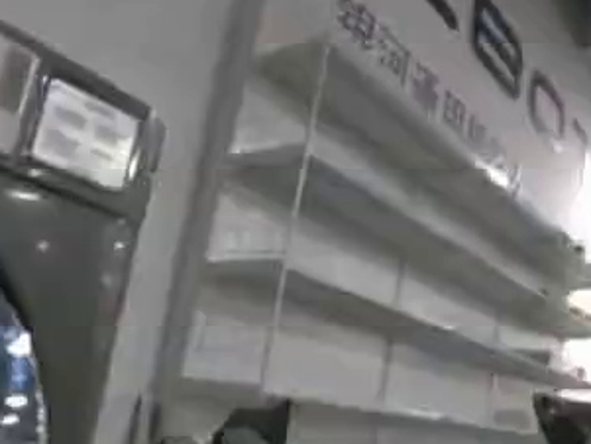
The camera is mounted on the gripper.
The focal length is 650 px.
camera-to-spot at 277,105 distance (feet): 6.8
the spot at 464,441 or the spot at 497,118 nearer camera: spot at 464,441
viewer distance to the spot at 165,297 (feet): 6.1
